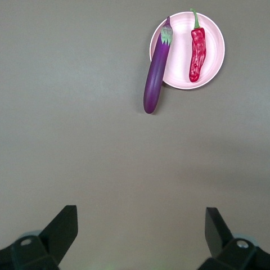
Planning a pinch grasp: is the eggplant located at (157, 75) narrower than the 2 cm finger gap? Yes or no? no
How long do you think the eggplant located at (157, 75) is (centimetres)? Best guess, 24.2 cm.
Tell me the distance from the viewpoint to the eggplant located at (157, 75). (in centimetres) I'd say 54.9 cm.
